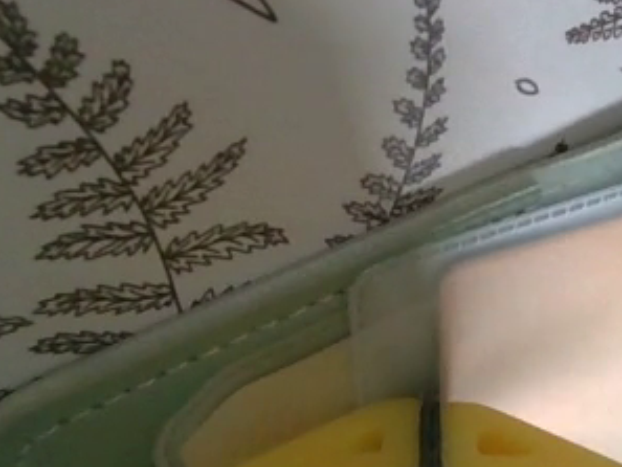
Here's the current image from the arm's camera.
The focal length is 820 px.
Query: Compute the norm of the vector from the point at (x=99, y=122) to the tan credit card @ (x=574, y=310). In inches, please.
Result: 2.3 in
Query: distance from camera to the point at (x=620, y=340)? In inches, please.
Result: 4.0 in
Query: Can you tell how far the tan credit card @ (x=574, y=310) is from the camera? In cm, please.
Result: 9.5 cm
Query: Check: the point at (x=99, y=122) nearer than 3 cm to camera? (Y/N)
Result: N
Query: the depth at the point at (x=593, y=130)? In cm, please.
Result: 8.8 cm
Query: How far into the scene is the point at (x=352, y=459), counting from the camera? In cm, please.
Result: 8.0 cm
